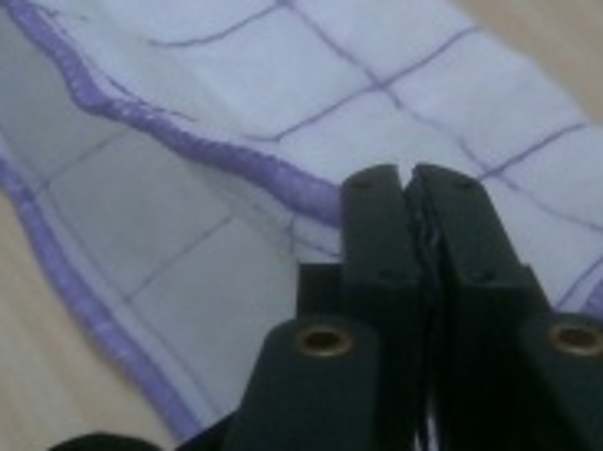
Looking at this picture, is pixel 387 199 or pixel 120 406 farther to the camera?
pixel 120 406

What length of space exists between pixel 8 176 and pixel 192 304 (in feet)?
0.22

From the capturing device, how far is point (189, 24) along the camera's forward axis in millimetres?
213

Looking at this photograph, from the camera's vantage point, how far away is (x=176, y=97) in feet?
0.63

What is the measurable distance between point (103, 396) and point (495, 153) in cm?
11.6

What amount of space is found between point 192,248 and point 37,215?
4.6cm

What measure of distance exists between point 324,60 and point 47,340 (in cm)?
10.7

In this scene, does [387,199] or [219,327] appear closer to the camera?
[387,199]

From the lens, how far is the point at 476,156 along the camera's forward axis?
7.54 inches

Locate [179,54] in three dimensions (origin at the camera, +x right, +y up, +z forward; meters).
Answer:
(-0.035, 0.050, 0.206)

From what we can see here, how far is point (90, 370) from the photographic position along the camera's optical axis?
6.83 inches

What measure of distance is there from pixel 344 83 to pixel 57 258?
91 millimetres

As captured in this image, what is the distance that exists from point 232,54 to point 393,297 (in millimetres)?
145

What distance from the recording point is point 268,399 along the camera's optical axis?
63mm

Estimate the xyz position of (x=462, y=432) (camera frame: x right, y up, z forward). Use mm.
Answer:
(18, -22, 78)

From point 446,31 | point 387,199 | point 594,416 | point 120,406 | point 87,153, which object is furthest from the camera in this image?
point 446,31

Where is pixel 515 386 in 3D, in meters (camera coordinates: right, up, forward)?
(0.021, -0.016, 0.072)

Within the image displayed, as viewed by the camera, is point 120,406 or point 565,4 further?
point 565,4

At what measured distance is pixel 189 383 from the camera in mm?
169

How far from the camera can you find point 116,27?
206 mm

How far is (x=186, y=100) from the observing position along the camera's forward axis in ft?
0.63

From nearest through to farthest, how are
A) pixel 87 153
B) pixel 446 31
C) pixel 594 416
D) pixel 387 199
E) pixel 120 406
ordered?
1. pixel 594 416
2. pixel 387 199
3. pixel 120 406
4. pixel 87 153
5. pixel 446 31

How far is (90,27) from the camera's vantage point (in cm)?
20.0
